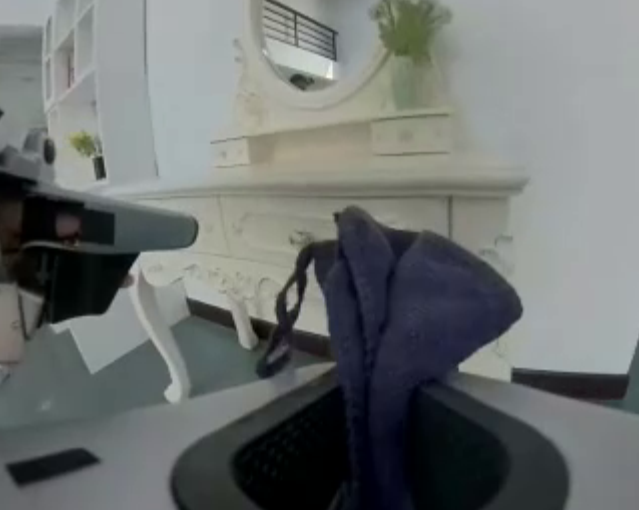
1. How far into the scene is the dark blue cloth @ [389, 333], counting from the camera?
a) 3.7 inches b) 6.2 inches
a)
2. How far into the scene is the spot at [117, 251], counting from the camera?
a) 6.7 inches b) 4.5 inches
a)
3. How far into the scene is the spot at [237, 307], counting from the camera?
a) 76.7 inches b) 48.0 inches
b)
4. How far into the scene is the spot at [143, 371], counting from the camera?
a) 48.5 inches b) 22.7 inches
a)
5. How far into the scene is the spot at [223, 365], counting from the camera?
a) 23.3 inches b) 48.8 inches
b)
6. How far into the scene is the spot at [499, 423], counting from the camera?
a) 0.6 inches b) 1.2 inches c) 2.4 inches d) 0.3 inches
c)
